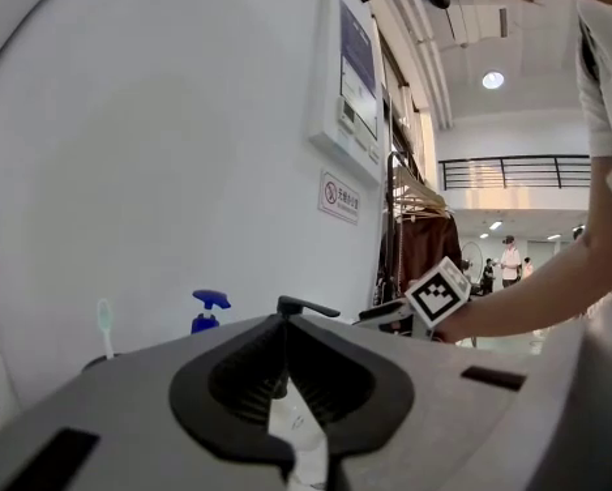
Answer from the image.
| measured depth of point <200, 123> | 9.8 in. |
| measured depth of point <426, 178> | 153.8 in. |
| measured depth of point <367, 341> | 3.3 in. |
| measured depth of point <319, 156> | 19.8 in. |
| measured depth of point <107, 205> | 6.7 in. |
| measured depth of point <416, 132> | 152.0 in. |
